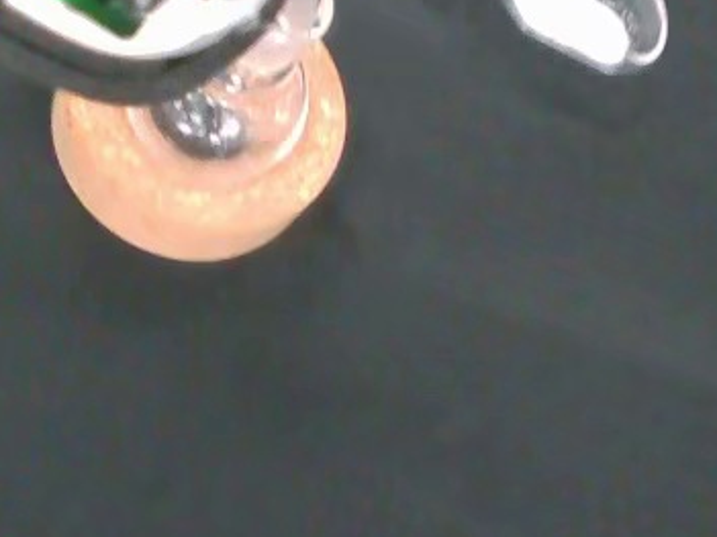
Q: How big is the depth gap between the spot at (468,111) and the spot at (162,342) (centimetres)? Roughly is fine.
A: About 6 centimetres
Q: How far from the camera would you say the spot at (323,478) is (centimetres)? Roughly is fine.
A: About 36 centimetres
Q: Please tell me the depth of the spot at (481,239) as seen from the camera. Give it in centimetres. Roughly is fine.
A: About 40 centimetres
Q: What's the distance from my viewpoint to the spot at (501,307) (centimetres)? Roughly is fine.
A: About 40 centimetres
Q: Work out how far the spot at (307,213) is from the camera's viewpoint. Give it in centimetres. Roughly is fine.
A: About 38 centimetres
